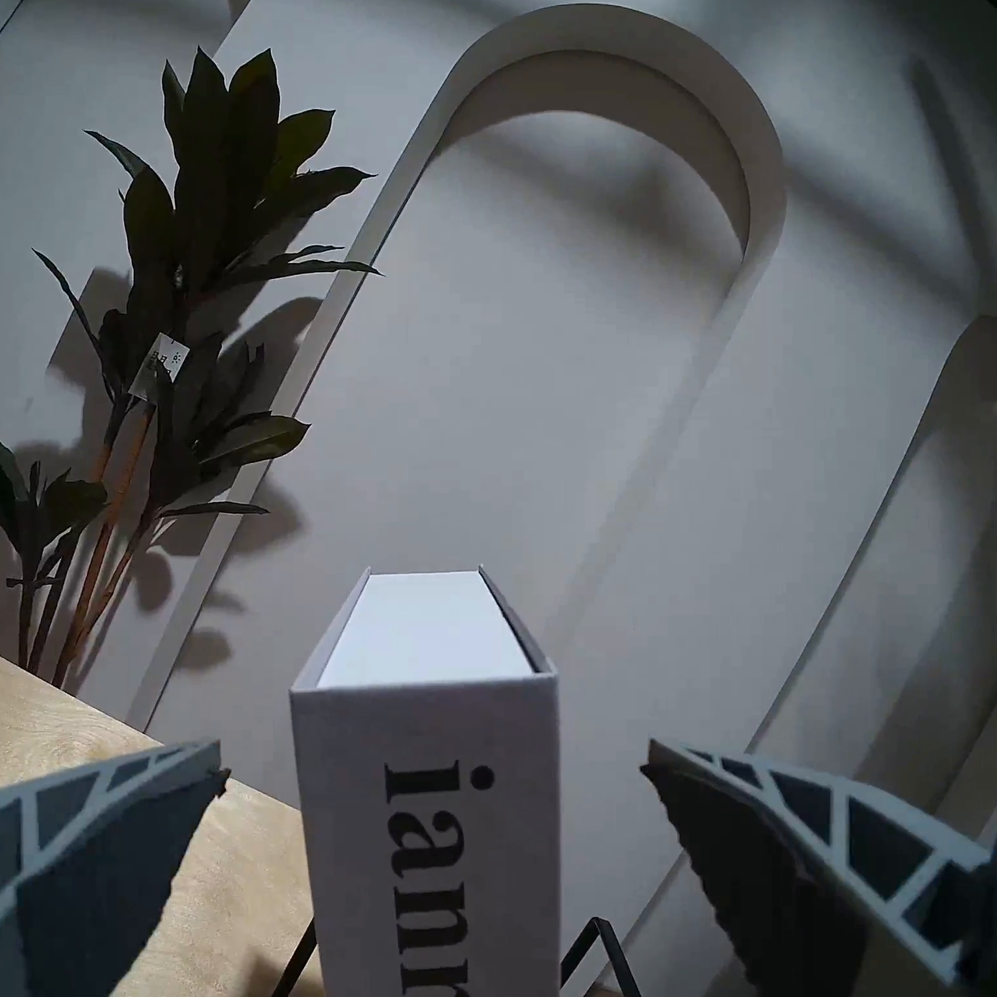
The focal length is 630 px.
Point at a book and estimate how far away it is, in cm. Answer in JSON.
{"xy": [428, 697], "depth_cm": 10.4}
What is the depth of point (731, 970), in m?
1.684
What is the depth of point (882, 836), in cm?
6.9
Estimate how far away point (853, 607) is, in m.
1.571
